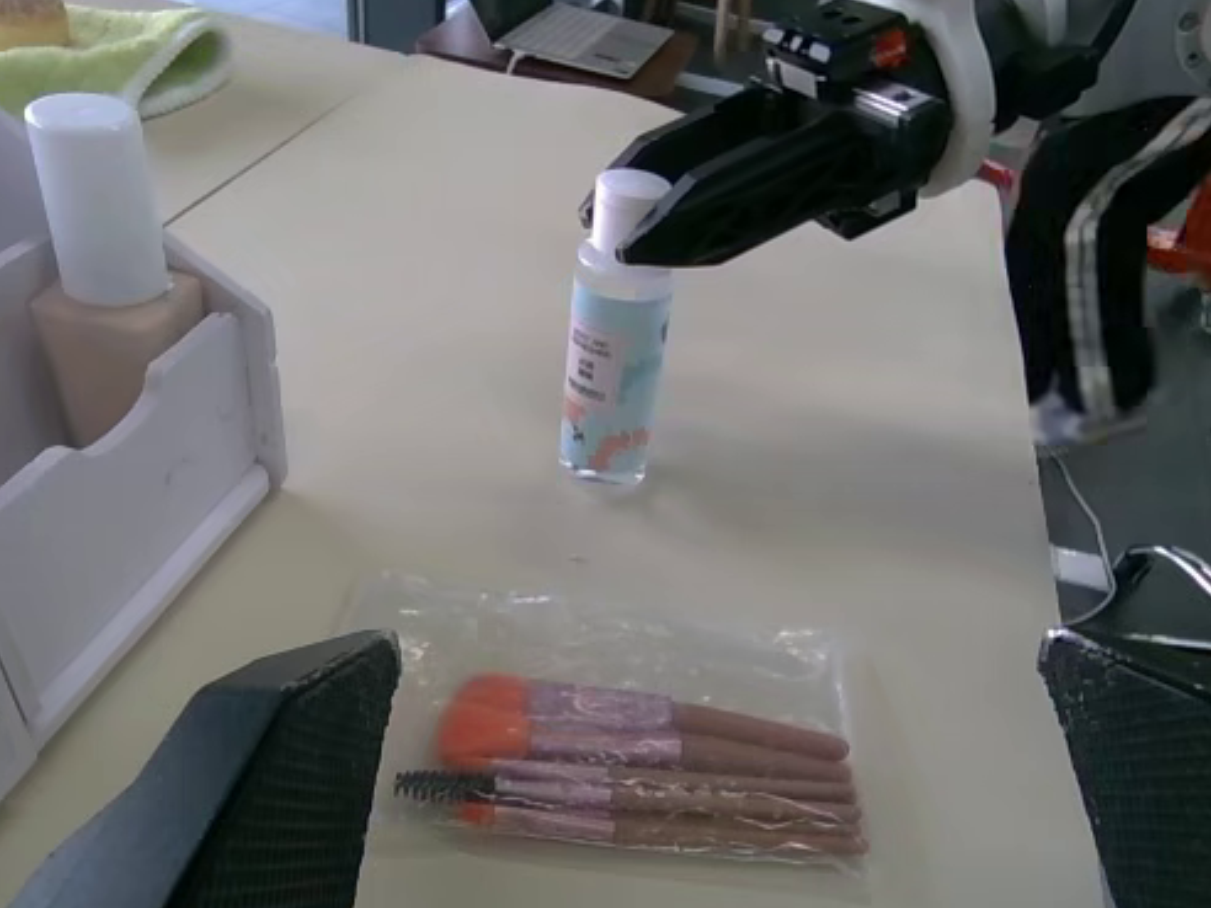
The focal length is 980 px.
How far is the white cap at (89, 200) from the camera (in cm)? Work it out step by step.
True size ≈ 2.5 cm
Edges: (44, 210), (150, 187)
Size in the image = √((150 − 44)² + (210 − 187)²) = 108 px
Depth = focal length × true size ÷ size in the image = 980 × 2.5 ÷ 108 = 22.7 cm
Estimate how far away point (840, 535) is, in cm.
34.0
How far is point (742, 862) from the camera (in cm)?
24.0
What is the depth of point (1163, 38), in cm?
31.0
